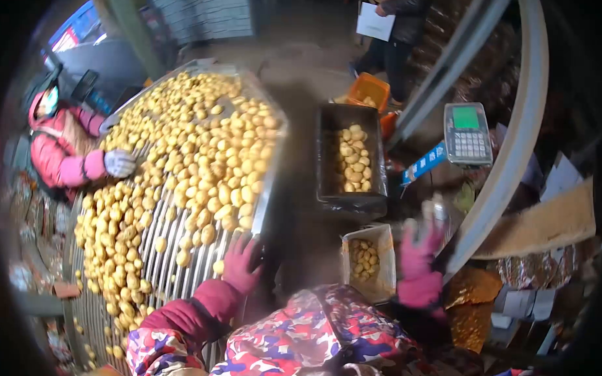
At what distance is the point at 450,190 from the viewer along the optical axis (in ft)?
4.47

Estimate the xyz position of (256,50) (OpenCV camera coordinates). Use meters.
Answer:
(-0.490, -1.498, 1.773)

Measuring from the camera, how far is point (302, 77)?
6.728 ft

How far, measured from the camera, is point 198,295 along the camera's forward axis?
0.35 metres

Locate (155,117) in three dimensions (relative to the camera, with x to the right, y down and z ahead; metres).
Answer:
(-0.643, -0.311, 0.677)

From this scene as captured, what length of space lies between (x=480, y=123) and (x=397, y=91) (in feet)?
4.79

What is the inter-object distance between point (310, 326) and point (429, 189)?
1.71 m

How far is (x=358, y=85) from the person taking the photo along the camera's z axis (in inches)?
47.19

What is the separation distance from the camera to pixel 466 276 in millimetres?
959

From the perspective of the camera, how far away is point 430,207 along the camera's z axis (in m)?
0.33

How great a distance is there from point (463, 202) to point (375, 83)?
115.6cm

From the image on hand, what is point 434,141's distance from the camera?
127.6 cm

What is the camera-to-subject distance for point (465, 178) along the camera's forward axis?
4.024ft

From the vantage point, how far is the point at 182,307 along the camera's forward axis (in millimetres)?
299

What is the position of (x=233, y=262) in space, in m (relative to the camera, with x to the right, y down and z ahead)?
(-0.159, 0.174, 0.430)
